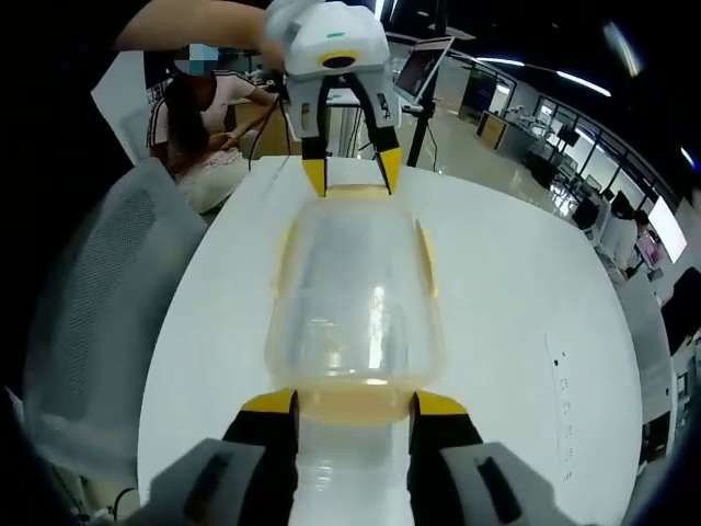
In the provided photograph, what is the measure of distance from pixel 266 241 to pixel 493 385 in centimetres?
37.2

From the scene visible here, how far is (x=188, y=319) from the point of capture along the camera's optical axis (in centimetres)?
24.0

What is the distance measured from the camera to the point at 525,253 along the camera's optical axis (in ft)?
1.276

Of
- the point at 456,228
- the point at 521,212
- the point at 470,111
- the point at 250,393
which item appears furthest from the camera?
the point at 470,111

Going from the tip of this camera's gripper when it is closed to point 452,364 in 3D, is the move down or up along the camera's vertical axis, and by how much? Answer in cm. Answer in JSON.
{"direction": "down", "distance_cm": 4.3}

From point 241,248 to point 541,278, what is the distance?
55.5cm

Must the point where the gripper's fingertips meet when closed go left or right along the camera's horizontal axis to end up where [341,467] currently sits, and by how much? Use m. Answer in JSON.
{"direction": "left", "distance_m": 0.020}

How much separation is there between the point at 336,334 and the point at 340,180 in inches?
14.44

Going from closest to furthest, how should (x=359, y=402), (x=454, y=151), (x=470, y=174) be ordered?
(x=359, y=402), (x=470, y=174), (x=454, y=151)

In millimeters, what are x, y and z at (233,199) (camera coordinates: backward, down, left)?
(-384, -158, 224)

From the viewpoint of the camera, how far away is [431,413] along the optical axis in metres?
0.084

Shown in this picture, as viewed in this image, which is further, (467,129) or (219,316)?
(467,129)

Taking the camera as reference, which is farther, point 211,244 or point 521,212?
point 521,212

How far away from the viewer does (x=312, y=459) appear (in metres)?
0.173

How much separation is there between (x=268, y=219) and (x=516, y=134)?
457.3 cm

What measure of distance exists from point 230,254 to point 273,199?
0.142m

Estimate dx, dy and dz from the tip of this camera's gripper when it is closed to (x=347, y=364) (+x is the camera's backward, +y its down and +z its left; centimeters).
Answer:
(-4.4, 0.8, 1.3)

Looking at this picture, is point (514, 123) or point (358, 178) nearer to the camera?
point (358, 178)

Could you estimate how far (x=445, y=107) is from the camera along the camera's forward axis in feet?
12.832

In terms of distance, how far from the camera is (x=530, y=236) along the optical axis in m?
0.437

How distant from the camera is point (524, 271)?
1.167 ft

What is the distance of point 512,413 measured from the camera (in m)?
0.205

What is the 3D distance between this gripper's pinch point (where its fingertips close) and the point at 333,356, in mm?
53

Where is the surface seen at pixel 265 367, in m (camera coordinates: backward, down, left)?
(-0.223, 0.091, 0.090)

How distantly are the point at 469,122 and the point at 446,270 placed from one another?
5.646 meters

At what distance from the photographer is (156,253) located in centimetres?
25.0

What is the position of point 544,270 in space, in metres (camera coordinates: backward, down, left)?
(-0.371, -0.026, -0.423)
